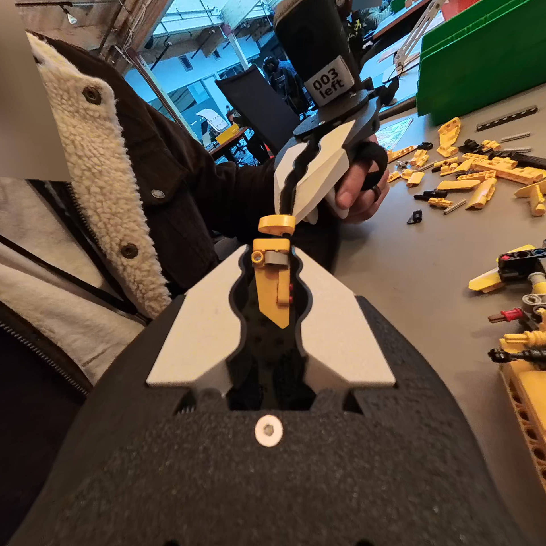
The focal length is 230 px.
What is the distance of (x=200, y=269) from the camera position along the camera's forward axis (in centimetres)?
30.7

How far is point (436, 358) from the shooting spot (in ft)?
0.53

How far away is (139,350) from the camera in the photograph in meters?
0.07

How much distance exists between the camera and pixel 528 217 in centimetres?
19.6

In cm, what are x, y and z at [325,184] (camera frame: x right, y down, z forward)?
(3.7, -6.2, 16.1)

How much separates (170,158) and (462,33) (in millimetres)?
575

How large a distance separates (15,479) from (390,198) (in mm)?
431

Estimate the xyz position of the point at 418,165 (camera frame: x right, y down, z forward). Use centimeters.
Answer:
(20.6, -15.3, 32.5)

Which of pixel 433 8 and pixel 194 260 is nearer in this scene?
pixel 194 260

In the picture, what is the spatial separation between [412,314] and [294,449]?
0.594 ft

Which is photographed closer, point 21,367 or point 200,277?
point 21,367

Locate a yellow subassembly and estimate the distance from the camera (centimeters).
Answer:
(273, 283), 14.2 centimeters

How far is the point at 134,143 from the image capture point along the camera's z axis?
0.28m

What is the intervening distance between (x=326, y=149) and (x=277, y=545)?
197 mm

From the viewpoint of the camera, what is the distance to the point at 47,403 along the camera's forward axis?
0.17m

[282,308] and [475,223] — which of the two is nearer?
[282,308]

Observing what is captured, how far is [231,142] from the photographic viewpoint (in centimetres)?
308.6

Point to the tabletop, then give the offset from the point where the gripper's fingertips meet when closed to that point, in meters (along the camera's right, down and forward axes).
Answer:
(413, 266), offset (0.137, 0.008, 0.069)

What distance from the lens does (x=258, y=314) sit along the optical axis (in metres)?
0.25
